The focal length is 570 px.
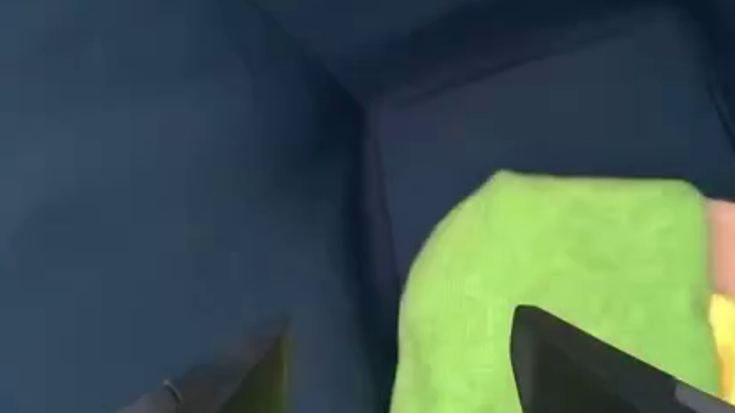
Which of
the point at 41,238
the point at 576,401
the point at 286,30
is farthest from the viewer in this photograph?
the point at 286,30

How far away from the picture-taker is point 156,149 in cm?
22.6

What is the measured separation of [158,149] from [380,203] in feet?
0.585

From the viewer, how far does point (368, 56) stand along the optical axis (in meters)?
0.373

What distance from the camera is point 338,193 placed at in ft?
1.139

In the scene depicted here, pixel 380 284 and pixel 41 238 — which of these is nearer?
pixel 41 238

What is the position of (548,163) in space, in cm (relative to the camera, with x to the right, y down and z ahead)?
(10.9, -2.5, 34.4)

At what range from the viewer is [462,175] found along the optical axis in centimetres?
36.4

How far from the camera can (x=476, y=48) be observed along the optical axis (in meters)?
0.373

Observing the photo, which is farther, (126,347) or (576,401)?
(126,347)

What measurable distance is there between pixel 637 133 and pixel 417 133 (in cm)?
13.6

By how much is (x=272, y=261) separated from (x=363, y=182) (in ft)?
0.405

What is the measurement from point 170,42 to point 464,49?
194 mm

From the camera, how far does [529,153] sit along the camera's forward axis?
35.1cm

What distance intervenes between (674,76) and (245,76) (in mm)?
241

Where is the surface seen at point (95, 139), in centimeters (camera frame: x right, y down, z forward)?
(-9.7, -2.4, 20.2)

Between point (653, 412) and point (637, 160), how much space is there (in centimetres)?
28.8

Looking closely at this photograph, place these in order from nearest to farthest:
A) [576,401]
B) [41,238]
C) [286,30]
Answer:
[576,401], [41,238], [286,30]

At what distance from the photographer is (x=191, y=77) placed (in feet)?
0.847

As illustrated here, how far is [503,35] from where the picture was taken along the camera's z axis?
1.197 feet

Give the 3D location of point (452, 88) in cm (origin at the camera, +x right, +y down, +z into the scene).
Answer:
(5.7, -7.9, 38.8)

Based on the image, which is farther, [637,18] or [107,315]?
[637,18]

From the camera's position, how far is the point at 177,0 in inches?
10.40
